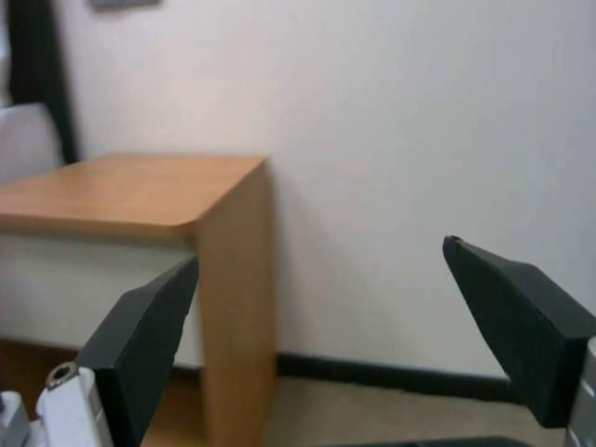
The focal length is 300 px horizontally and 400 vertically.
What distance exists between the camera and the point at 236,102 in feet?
2.104

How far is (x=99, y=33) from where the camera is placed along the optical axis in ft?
2.138

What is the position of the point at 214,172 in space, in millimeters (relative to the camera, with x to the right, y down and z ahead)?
(-152, -72, 539)

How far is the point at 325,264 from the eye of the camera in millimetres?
703

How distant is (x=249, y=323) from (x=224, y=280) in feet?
0.456

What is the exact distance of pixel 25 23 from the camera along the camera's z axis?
603 mm

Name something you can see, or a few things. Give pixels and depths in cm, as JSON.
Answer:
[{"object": "table", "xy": [124, 186], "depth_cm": 47.2}]

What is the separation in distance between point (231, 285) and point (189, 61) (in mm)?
397

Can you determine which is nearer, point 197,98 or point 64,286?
point 64,286

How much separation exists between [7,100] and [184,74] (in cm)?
33.7

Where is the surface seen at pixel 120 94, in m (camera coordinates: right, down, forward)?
(-0.408, -0.226, 0.679)

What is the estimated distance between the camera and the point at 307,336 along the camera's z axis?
0.762 meters

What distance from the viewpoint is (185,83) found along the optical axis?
649 mm

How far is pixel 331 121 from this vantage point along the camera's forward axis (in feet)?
2.033

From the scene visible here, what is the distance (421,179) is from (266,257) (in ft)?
1.128

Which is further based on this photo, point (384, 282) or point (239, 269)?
point (384, 282)

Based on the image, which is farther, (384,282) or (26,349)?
(384,282)

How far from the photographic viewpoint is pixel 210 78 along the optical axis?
0.638 metres
